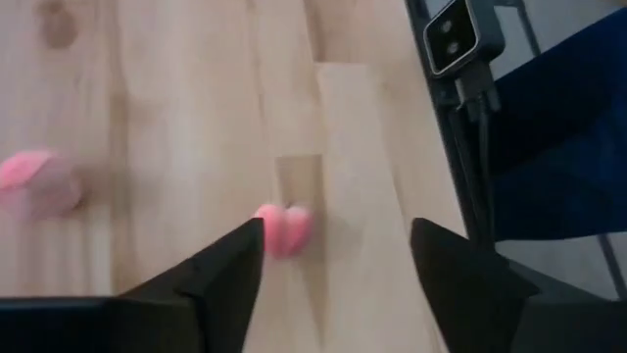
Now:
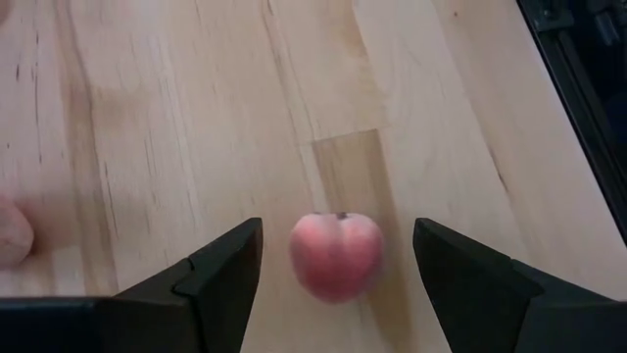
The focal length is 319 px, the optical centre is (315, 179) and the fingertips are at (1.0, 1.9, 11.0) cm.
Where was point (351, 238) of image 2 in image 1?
[293, 220]
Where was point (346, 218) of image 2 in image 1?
[291, 207]
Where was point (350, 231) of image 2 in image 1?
[292, 216]
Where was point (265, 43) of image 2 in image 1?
[253, 83]
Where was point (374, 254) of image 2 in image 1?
[307, 231]
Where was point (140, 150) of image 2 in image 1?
[158, 145]
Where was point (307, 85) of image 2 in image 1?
[277, 118]
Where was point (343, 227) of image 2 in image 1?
[288, 213]
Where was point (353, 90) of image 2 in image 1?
[308, 126]
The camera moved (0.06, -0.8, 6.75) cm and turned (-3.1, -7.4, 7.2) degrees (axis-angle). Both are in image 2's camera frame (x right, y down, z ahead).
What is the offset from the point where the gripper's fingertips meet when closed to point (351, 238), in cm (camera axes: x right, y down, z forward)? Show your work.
Same point in image 1: (293, 220)
Lens distortion: small
With the camera's turn undone = (293, 220) rotated by (3.1, 7.4, -7.2) degrees = (338, 202)
Parallax in y = 202 − 238 = -36 px
Pixels from centre = 202 − 179 = 23 px
Depth = (focal length × move down − pixels from centre × move ahead) / parallax = (319 × (-0.8) − 23 × 6.75) / (-36) = (-255.2 − 155.25) / (-36) = -410.45 / (-36) = 11.4 cm
Right of the camera = (x − centre x) × depth / focal length = (351 − 315) × 11.4 / 319 = 1.3 cm
Down from the camera = (y − centre y) × depth / focal length = (238 − 179) × 11.4 / 319 = 2.1 cm
From the fingertips = (right, down, depth) − fingertips = (1.3, 2.1, 11.4) − (1.0, 1.9, 11.0) = (0.3, 0.2, 0.4) cm
Between the fingers? yes
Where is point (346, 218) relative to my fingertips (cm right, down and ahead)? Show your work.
Same point in image 1: (291, 207)
Lens distortion: small
With the camera's turn undone = (291, 207) rotated by (3.1, 7.4, -7.2) degrees = (335, 190)
Parallax in y = 190 − 218 = -28 px
Pixels from centre = 190 − 179 = 11 px
Depth = (focal length × move down − pixels from centre × move ahead) / parallax = (319 × (-0.8) − 11 × 6.75) / (-28) = (-255.2 − 74.25) / (-28) = -329.45 / (-28) = 11.8 cm
Right of the camera = (x − centre x) × depth / focal length = (346 − 315) × 11.8 / 319 = 1.1 cm
Down from the camera = (y − centre y) × depth / focal length = (218 − 179) × 11.8 / 319 = 1.4 cm
From the fingertips = (right, down, depth) − fingertips = (1.1, 1.4, 11.8) − (1.0, 1.9, 11.0) = (0.1, -0.5, 0.8) cm
Between the fingers? maybe
